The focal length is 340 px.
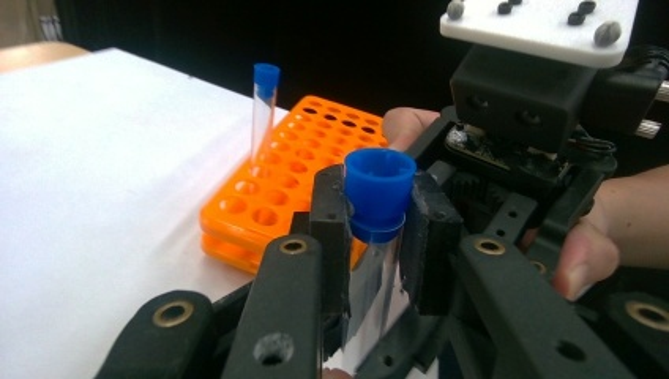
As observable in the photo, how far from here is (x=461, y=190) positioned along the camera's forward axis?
0.479 feet

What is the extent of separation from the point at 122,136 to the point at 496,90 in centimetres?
34.2

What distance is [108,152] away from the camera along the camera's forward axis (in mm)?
310

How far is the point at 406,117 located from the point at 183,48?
4.108 feet

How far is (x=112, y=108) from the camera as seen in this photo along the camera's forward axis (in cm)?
37.0

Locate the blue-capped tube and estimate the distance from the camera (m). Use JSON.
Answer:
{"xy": [379, 229], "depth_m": 0.093}

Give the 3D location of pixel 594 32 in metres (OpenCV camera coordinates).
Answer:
(0.073, -0.043, 0.094)

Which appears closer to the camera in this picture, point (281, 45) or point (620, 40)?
point (620, 40)

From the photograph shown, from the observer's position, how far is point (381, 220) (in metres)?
0.092

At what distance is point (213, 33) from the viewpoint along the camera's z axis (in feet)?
3.710

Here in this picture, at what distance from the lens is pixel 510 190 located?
135 millimetres

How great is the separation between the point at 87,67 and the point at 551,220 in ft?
1.714

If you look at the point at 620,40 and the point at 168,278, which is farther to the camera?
the point at 168,278

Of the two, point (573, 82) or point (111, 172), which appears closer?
point (573, 82)

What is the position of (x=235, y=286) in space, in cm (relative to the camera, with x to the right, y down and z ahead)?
(-6.6, 6.7, 23.2)

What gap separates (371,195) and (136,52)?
147.0cm

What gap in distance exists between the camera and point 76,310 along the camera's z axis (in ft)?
0.636

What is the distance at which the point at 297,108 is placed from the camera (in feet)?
1.205
